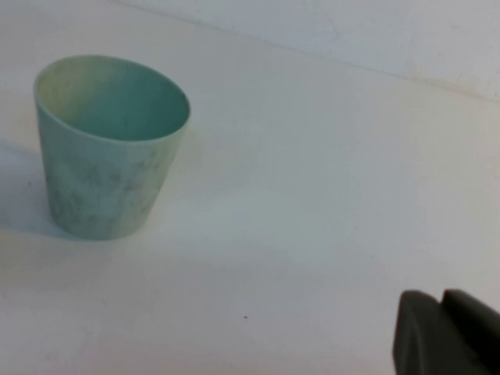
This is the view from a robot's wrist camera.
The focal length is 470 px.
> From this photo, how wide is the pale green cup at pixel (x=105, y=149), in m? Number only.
0.073
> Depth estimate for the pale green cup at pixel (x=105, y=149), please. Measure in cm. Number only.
22.6
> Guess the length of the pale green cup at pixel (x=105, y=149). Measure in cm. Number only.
10.6
